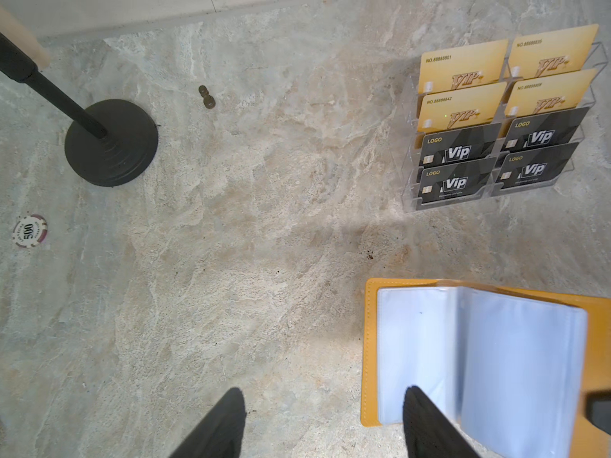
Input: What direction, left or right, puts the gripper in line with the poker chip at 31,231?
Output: My answer: left.
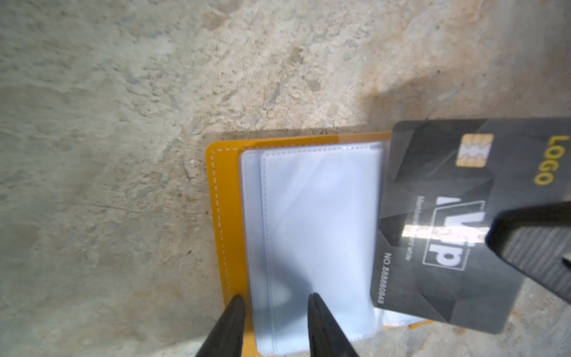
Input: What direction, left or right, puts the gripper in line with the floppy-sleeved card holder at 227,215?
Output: My answer: left.
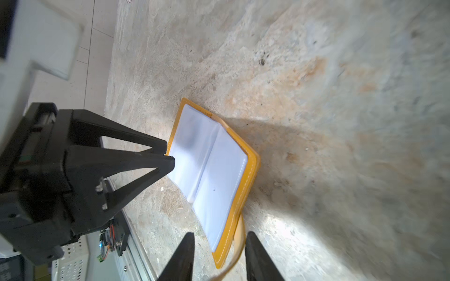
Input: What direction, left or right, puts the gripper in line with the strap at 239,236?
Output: My answer: right.
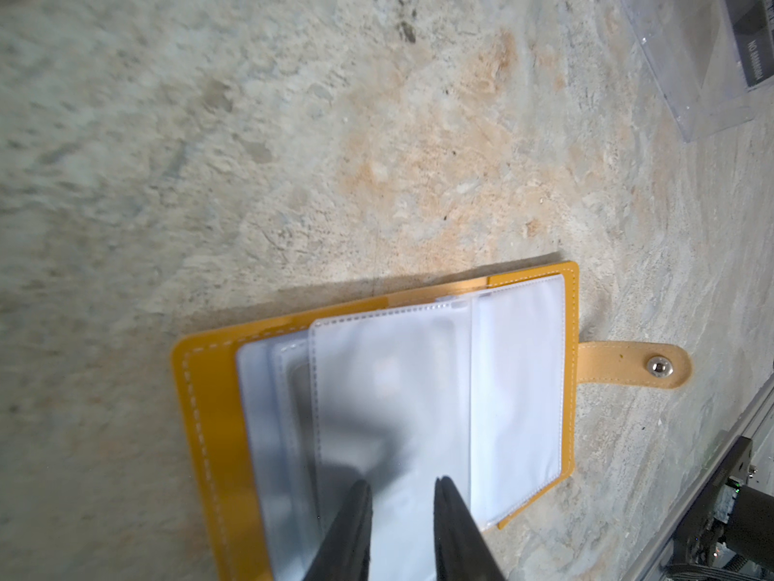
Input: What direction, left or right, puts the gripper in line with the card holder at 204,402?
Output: My answer: left.
